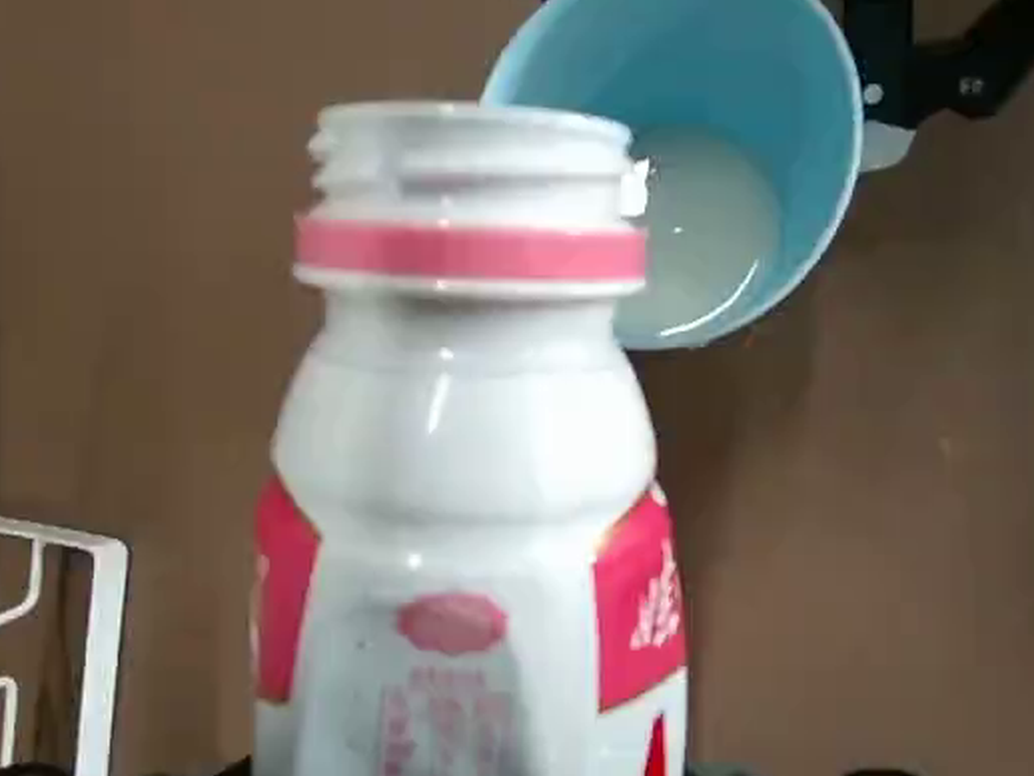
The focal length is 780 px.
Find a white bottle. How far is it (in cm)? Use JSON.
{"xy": [470, 561], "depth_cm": 7.6}
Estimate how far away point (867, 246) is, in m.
0.220
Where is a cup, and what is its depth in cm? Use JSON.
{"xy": [717, 162], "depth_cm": 21.3}
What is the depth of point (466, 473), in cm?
7.5
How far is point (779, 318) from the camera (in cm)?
22.5
